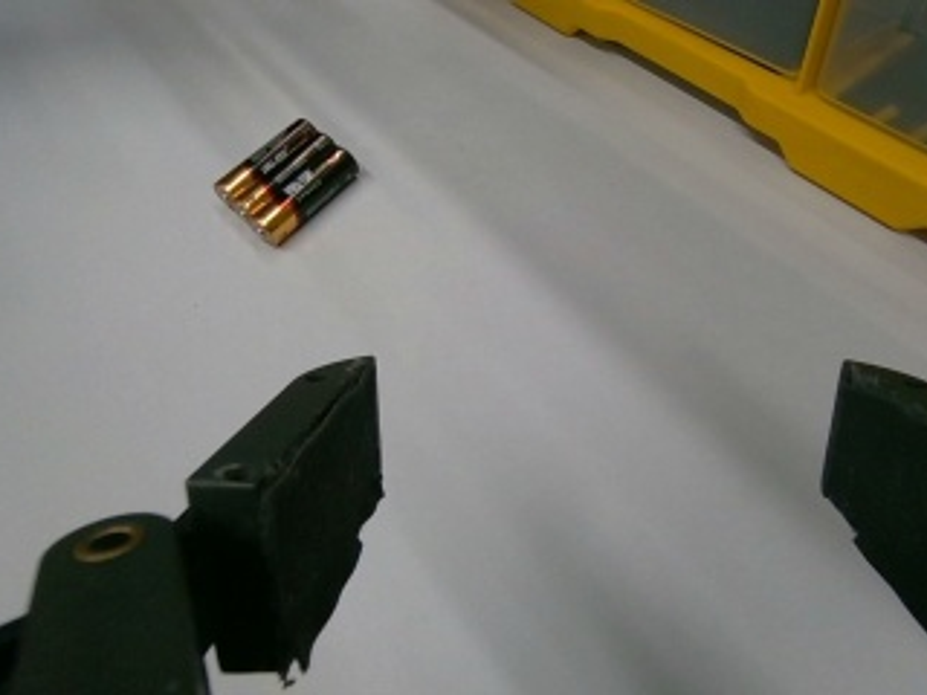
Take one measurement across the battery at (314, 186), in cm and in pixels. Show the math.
Physical size ≈ 4.9 cm
Endpoints: (261, 235), (349, 155)
Apparent size = √((349 − 261)² + (235 − 155)²) = 119 px
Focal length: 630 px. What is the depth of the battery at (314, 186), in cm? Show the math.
Distance from the camera = focal length × physical size ÷ apparent size = 630 × 4.9 ÷ 119 = 25.9 cm
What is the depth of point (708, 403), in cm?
19.5
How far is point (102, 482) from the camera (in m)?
0.198
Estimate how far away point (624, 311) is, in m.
0.218
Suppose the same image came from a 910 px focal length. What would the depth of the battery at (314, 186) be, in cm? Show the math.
Distance from the camera = focal length × physical size ÷ apparent size = 910 × 4.9 ÷ 119 = 37.5 cm
